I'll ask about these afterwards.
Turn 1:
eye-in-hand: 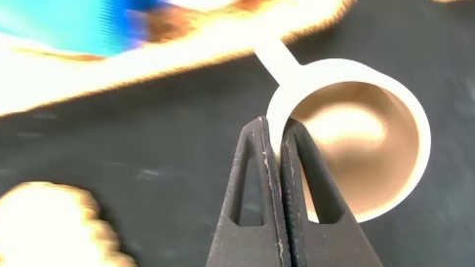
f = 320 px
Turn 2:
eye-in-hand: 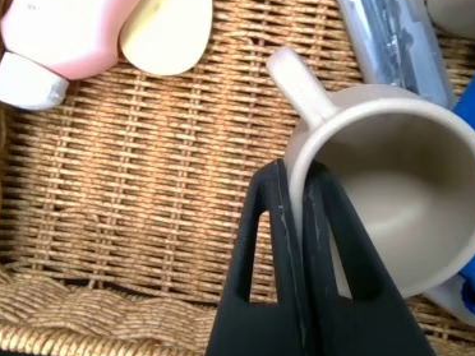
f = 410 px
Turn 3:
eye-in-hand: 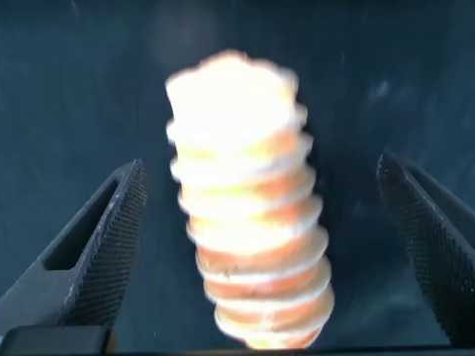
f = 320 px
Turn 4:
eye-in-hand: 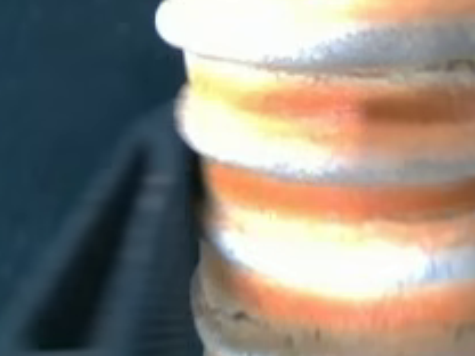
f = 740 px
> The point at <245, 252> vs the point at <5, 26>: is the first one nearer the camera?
yes
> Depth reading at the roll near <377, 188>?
~3.4 inches
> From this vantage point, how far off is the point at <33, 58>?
~5.0 inches
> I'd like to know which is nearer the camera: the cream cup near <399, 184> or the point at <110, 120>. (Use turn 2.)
the cream cup near <399, 184>
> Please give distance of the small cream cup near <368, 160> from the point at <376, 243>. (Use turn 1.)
~6.4 inches
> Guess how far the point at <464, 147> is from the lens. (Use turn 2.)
~4.4 inches
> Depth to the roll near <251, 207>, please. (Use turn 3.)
~5.1 inches
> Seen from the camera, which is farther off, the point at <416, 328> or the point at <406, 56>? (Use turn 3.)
the point at <416, 328>
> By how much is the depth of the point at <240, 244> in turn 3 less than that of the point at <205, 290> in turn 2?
2.9 inches
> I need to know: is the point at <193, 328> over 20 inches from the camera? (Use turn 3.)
no
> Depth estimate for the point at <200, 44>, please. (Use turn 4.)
~3.5 inches
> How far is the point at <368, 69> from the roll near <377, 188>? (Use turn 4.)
~0.6 inches
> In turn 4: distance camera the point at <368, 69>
~3.2 inches
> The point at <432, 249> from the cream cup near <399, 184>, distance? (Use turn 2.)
~1.0 inches
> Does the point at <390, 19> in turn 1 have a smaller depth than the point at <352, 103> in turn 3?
no
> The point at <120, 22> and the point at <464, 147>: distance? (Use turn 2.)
~6.2 inches
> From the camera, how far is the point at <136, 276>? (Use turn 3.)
~7.0 inches
